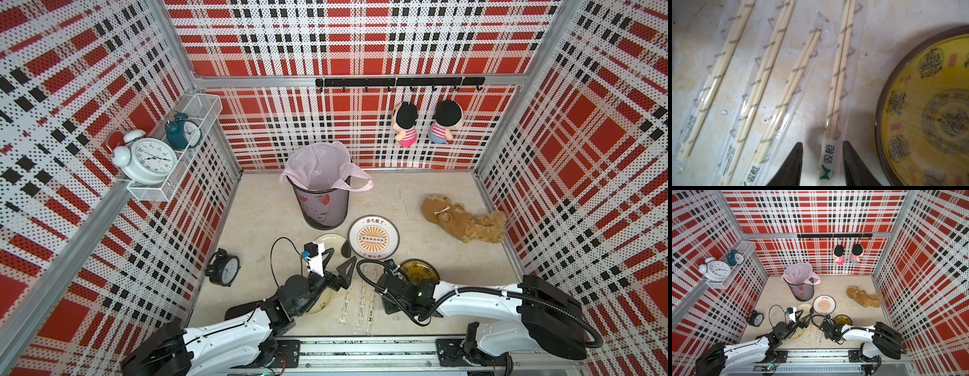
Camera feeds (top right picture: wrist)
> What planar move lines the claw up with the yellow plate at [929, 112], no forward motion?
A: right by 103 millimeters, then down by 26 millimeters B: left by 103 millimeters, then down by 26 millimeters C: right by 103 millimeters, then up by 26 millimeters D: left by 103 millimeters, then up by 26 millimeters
C
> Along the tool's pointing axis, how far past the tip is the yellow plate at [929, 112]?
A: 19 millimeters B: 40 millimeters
A
